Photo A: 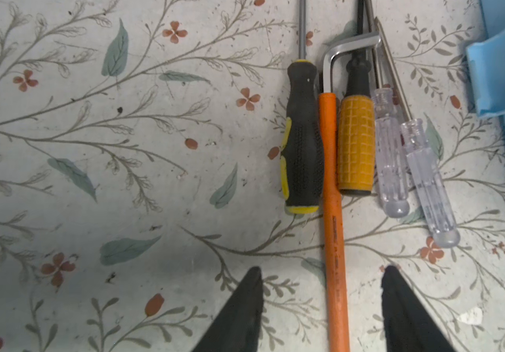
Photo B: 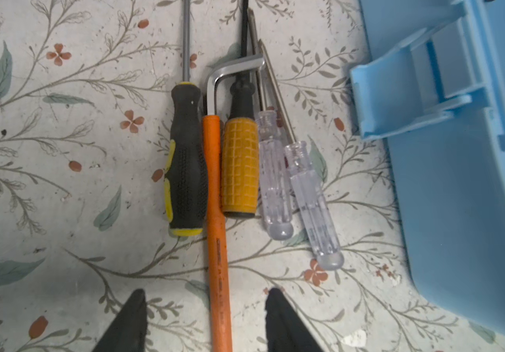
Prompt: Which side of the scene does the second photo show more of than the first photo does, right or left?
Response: right

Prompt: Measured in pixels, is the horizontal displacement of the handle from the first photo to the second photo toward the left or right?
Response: left

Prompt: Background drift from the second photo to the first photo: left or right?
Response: right

